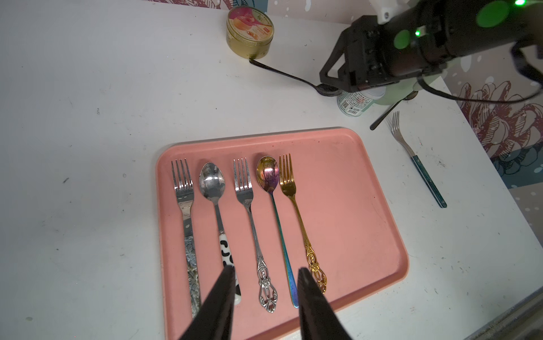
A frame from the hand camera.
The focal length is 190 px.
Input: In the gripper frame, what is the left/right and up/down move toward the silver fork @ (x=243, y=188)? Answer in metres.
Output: It's 0.04 metres left and 0.08 metres down.
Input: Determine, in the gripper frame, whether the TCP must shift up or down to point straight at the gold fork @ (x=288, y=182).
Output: The gripper should go down.
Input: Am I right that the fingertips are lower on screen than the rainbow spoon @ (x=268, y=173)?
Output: Yes.
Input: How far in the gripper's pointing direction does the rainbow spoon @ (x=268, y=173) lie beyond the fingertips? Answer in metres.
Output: It's 0.20 metres.
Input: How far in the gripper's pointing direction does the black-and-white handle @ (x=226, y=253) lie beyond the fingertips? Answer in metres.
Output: It's 0.12 metres.
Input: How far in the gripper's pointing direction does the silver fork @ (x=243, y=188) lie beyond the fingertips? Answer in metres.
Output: It's 0.20 metres.
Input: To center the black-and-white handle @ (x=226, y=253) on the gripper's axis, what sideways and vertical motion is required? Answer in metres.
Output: It's 0.06 metres left and 0.13 metres down.
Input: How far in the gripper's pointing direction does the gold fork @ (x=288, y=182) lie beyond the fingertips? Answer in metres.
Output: It's 0.22 metres.
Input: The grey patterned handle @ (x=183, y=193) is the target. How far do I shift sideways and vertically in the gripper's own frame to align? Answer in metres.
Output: Go 0.12 metres left and 0.07 metres down.
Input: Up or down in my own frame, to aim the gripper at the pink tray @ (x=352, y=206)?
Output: It's down.
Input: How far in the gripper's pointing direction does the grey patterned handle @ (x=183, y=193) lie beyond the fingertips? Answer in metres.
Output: It's 0.17 metres.
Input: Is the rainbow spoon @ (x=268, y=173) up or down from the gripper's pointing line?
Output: It's down.
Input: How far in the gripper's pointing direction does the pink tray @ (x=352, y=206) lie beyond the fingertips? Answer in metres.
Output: It's 0.22 metres.
